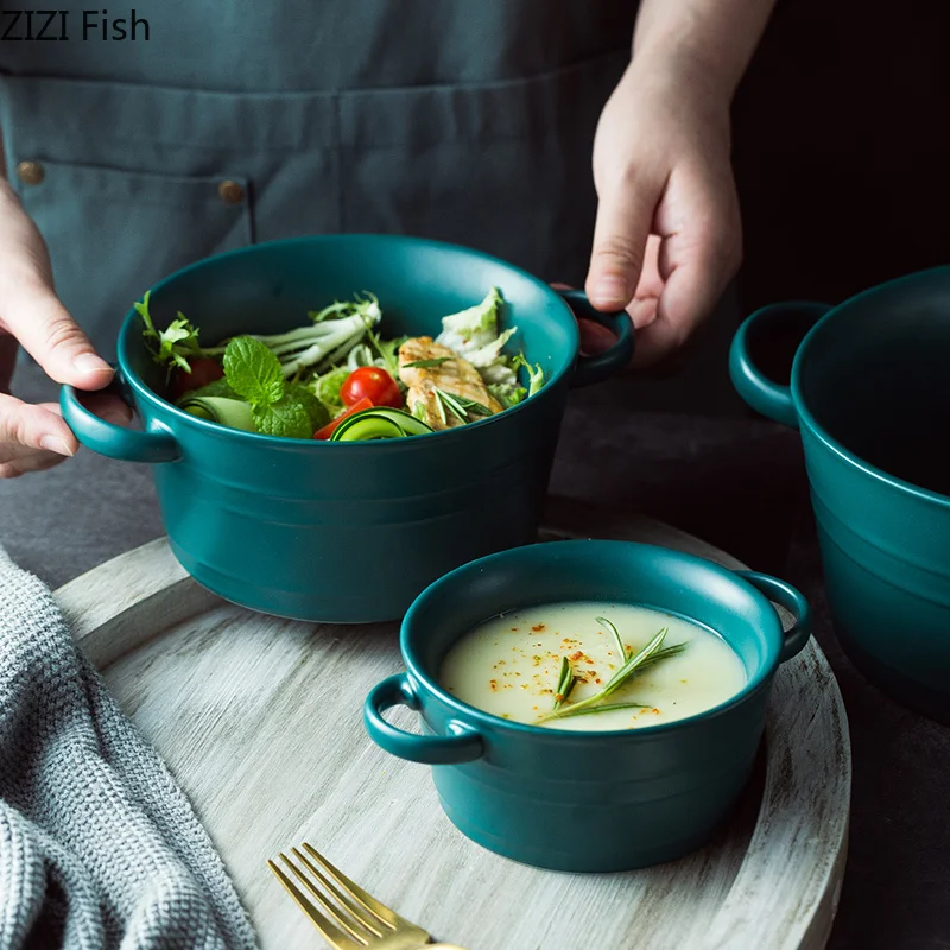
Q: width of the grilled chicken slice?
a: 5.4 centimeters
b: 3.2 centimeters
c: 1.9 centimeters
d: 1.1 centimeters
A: b
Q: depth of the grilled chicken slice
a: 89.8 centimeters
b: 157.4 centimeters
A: a
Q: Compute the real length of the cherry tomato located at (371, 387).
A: 2.7 centimeters.
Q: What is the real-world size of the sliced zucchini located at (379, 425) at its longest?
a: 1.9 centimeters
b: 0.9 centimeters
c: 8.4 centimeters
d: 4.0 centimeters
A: d
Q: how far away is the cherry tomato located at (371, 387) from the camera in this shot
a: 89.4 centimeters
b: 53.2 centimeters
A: a
